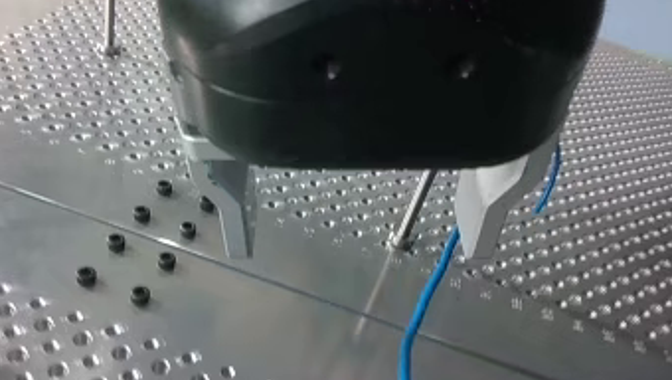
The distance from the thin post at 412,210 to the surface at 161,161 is 175 mm.
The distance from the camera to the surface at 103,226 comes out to 347 mm.
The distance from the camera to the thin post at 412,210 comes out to 394 mm.
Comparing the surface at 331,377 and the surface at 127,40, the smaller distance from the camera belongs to the surface at 331,377.
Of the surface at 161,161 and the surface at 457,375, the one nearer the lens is the surface at 457,375.
